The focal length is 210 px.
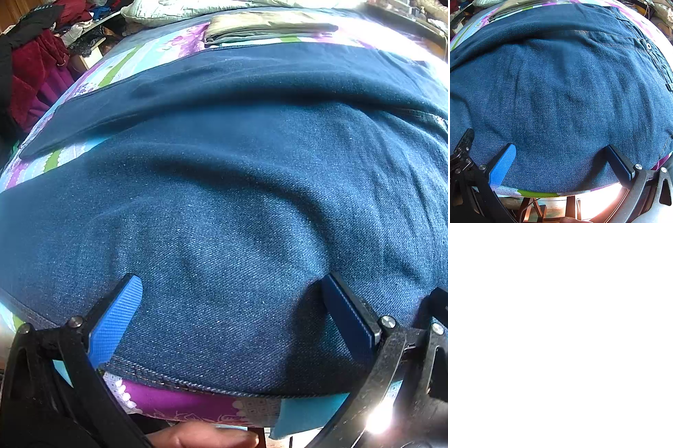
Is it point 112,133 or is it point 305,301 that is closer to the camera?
point 305,301

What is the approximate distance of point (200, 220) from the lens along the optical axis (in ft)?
0.467

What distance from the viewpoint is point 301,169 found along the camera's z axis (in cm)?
14.2

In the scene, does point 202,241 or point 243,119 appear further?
point 243,119

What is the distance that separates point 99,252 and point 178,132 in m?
0.131

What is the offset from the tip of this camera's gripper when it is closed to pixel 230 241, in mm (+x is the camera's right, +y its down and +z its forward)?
(2, -21, 1)

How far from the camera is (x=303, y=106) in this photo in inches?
6.92

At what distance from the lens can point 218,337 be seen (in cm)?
10.7

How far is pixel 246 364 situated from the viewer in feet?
0.314

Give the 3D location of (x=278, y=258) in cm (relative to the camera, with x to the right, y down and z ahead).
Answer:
(3.2, 2.0, 12.1)

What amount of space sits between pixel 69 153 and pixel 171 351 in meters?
0.338

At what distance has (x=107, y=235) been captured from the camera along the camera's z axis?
0.148 m

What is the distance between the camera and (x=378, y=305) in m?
0.093

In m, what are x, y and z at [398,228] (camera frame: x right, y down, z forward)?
(0.117, 0.003, 0.107)

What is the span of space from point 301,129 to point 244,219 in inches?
3.94

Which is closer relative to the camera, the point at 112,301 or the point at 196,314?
the point at 112,301

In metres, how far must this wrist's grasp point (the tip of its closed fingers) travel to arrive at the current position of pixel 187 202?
0.059

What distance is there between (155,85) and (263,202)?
0.755 feet

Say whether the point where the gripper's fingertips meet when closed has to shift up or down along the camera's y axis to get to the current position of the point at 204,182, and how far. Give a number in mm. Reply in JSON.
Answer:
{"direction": "up", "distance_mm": 63}

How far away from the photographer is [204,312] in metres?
0.115

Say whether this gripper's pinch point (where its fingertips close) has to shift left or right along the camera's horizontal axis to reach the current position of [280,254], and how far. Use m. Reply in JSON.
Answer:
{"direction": "right", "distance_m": 0.031}

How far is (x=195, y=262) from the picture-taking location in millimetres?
129

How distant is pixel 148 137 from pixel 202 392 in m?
0.222

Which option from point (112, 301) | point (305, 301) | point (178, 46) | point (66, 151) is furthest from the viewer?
point (178, 46)

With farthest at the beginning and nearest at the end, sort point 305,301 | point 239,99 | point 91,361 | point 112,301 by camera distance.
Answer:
point 239,99 > point 305,301 > point 112,301 > point 91,361

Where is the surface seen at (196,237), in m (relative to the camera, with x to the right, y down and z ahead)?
(-0.018, 0.009, 0.136)

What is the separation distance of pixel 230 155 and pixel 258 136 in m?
0.032
